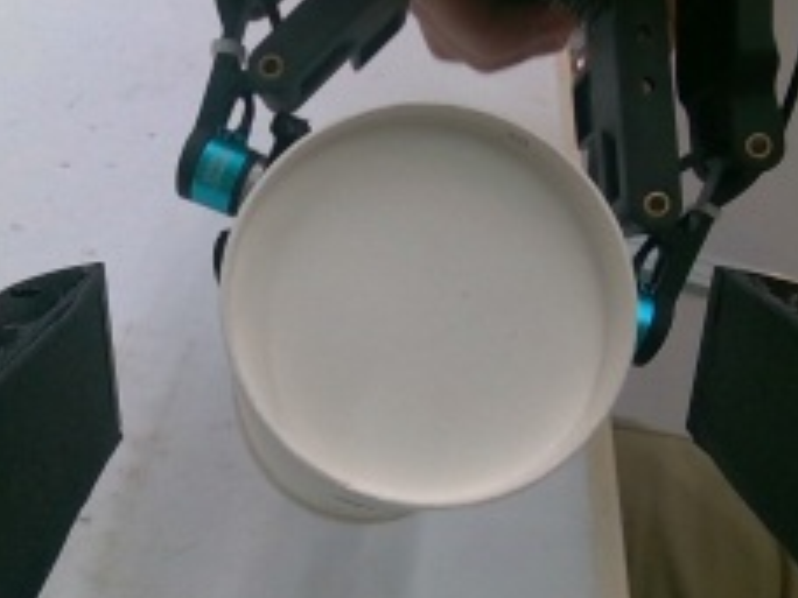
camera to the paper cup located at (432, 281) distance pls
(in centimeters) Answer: 11.7 centimetres
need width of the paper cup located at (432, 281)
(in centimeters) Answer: 6.3 centimetres
